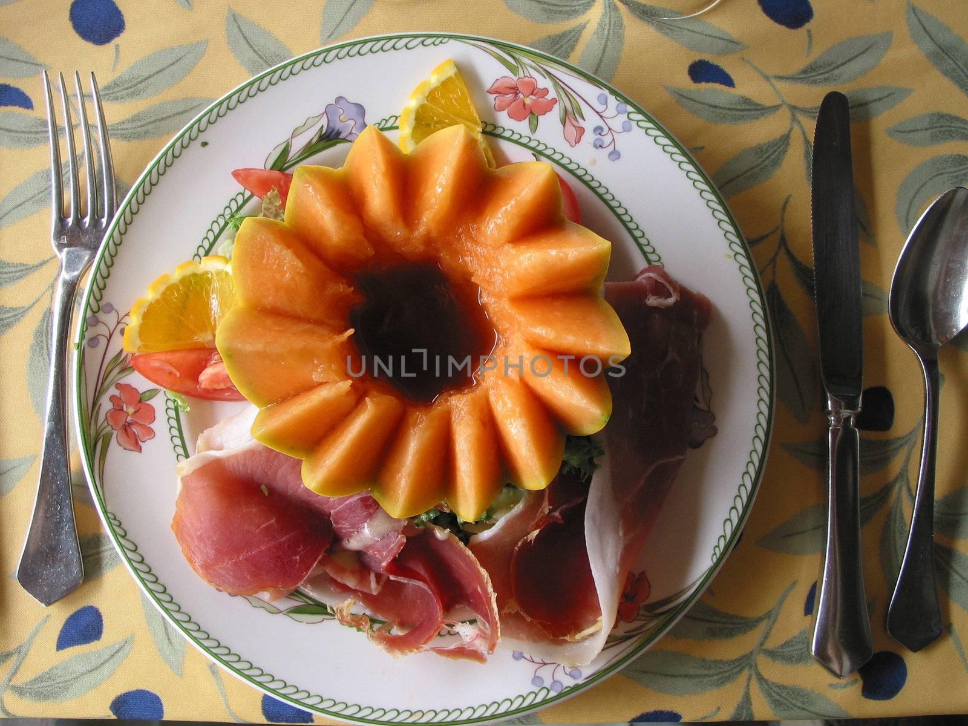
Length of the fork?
21.1 cm, roughly.
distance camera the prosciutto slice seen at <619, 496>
Maybe 34.2 cm.
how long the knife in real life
Best guess, 22.2 cm.
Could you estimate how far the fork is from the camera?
That's 37.7 cm.
